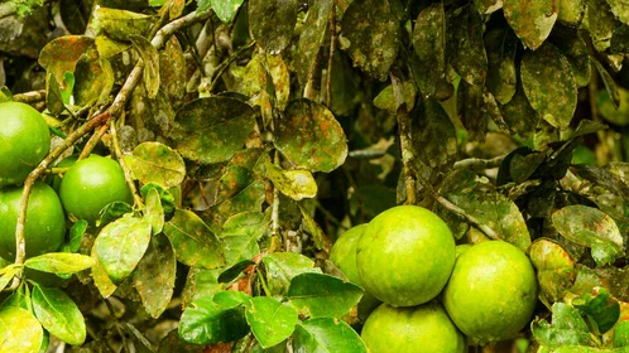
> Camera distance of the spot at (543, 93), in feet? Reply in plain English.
Approximately 5.3ft.
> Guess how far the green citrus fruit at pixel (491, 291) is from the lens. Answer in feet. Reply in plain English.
I'd say 5.0ft.
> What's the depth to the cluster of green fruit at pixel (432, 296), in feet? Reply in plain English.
5.1ft from the camera.
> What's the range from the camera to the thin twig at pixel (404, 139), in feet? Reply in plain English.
The depth is 5.5ft.
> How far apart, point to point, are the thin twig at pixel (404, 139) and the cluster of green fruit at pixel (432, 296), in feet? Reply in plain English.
roughly 0.7ft
